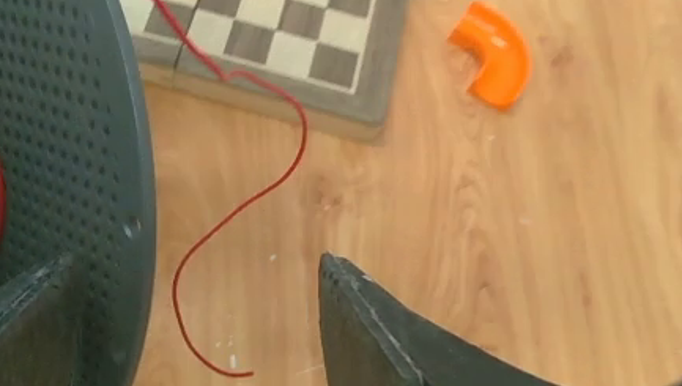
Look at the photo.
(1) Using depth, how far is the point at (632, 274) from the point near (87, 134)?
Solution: 42.9 centimetres
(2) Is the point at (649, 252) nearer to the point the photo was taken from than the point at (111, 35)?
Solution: no
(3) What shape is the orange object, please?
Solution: A curved elbow
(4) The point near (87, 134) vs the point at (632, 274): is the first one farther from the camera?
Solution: no
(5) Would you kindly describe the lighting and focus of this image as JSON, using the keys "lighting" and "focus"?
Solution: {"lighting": "bright", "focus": "slightly soft"}
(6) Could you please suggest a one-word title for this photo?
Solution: Workspace
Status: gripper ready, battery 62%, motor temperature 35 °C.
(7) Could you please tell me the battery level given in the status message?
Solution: The battery level is 62%.
